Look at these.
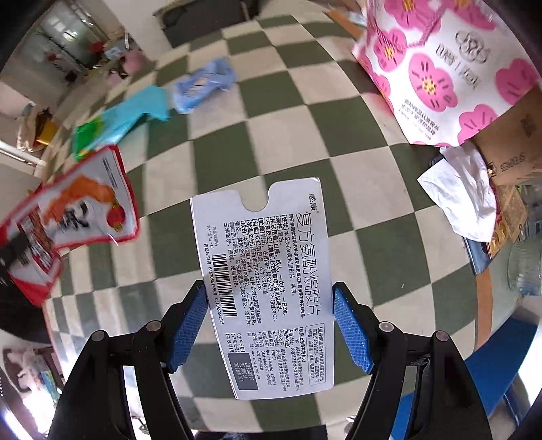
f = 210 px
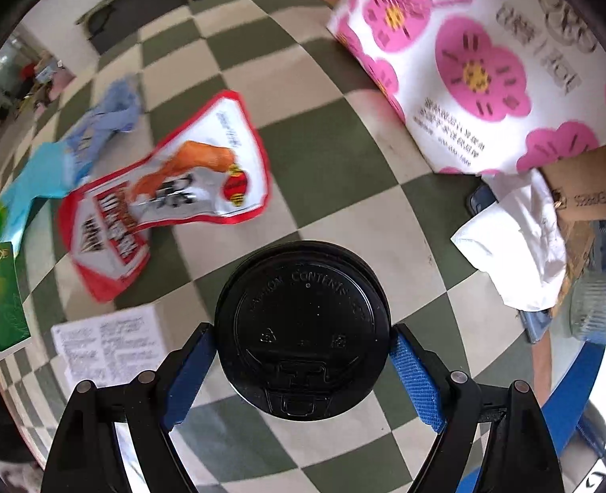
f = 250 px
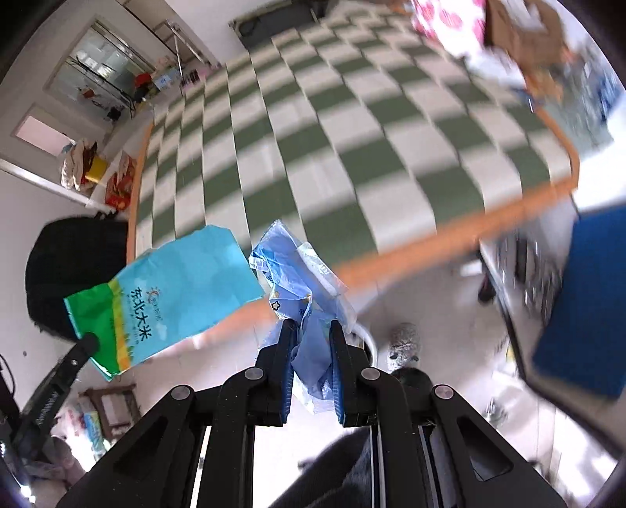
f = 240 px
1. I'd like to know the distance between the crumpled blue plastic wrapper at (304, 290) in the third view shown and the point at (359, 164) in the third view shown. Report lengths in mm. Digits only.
226
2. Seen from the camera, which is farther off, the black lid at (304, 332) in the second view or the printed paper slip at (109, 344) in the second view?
printed paper slip
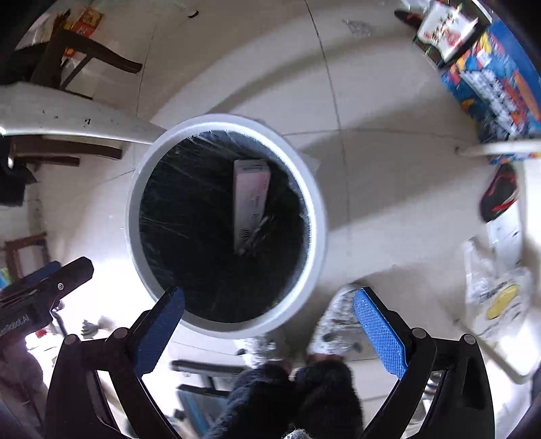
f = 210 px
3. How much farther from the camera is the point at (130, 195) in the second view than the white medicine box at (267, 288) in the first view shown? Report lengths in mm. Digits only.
32
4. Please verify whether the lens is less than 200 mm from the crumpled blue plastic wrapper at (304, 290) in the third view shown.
yes
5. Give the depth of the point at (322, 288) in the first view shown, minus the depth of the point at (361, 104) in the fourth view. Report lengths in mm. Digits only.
-265
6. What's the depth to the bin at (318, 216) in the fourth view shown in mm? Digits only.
175
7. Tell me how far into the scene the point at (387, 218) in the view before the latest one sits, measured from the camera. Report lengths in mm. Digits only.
262
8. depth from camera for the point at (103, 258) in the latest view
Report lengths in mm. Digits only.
640
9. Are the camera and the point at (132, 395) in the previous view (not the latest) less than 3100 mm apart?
yes
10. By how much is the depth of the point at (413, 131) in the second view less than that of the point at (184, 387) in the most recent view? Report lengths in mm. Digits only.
404
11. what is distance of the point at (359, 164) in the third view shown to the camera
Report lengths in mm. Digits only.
286
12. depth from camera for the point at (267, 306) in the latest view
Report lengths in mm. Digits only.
230
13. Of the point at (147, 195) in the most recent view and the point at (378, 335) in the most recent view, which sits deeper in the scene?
point at (147, 195) in the most recent view
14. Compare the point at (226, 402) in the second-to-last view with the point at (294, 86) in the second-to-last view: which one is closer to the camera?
point at (226, 402) in the second-to-last view
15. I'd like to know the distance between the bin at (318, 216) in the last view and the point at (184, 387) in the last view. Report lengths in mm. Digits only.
780
